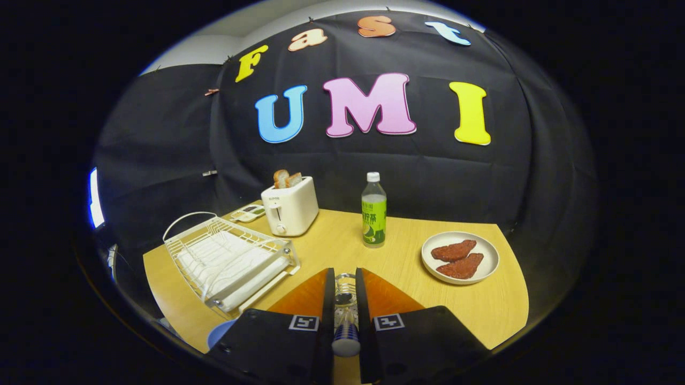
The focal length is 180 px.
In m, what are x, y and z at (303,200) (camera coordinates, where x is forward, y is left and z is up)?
(0.537, 0.138, -0.004)

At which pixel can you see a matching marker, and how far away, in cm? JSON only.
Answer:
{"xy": [389, 321], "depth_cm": 6.1}

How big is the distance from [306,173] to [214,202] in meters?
0.776

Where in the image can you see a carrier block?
(268,343)

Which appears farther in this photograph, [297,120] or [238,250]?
[297,120]

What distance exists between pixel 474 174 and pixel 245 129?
1.145m

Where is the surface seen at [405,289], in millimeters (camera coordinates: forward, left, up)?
(292, -117, -204)

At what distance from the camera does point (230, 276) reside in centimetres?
32.0

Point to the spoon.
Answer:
(346, 339)

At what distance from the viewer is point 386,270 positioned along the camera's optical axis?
35.7 centimetres

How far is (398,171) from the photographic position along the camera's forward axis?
2.076ft

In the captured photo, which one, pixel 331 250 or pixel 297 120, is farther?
pixel 297 120

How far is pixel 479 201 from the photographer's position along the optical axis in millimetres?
569

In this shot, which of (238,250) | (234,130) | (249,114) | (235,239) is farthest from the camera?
(234,130)

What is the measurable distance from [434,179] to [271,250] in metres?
0.619

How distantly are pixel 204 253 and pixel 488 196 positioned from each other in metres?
1.077

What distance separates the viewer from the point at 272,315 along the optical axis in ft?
0.200

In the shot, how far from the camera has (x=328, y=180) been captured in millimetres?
739

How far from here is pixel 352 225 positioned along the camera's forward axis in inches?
23.06

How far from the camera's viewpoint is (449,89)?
0.441 m
